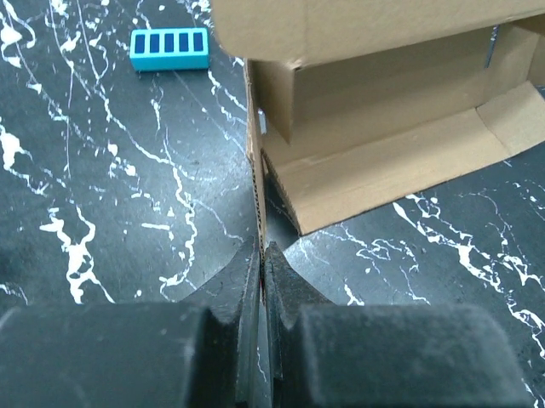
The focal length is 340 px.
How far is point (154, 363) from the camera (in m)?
0.03
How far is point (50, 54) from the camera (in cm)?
25.9
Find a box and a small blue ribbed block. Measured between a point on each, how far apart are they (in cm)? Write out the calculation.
Box: at (387, 101), depth: about 22.2 cm
Small blue ribbed block: at (159, 48), depth: about 24.8 cm
Offset across the image: about 16.8 cm
Depth offset = 24.8 - 22.2 = 2.6 cm
Straight-line distance = sqrt(offset across the image^2 + depth offset^2) = sqrt(16.8^2 + 2.6^2) = 17.0 cm
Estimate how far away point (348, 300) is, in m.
0.20
